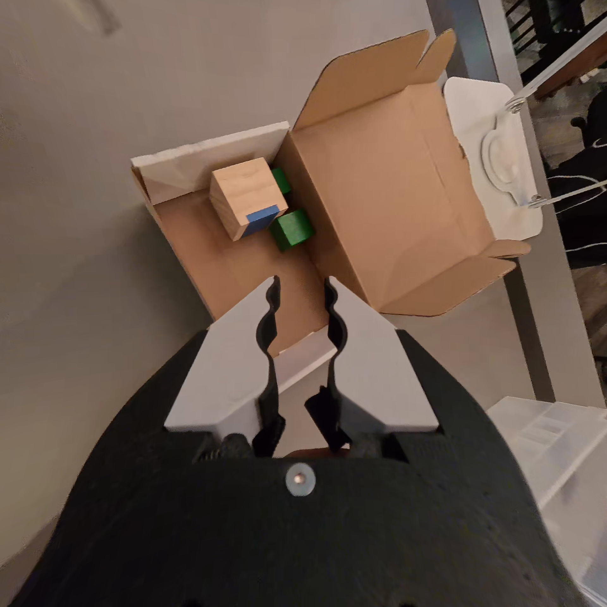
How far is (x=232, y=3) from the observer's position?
21.8 cm

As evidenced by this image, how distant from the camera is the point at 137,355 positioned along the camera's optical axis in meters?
0.176

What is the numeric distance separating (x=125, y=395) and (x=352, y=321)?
0.167m

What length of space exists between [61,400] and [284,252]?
0.597 ft

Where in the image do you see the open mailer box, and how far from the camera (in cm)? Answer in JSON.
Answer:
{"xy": [229, 279], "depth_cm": 20.2}

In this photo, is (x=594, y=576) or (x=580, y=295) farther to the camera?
(x=580, y=295)

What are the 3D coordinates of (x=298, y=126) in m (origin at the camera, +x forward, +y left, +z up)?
(0.176, 0.003, 0.122)

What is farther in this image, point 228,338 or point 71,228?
point 71,228

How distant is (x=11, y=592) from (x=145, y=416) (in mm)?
202

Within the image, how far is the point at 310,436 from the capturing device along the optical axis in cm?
22.4

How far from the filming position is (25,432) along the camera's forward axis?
5.96 inches

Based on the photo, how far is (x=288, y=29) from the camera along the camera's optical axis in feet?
0.785

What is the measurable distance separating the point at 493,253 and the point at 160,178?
25.7 cm

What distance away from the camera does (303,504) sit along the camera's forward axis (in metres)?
0.046

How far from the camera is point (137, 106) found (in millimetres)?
185

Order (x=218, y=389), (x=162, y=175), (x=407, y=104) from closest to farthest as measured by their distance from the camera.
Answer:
1. (x=218, y=389)
2. (x=162, y=175)
3. (x=407, y=104)

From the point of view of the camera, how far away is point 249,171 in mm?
175

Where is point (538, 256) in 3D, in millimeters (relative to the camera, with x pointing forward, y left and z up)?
(391, -360, 72)
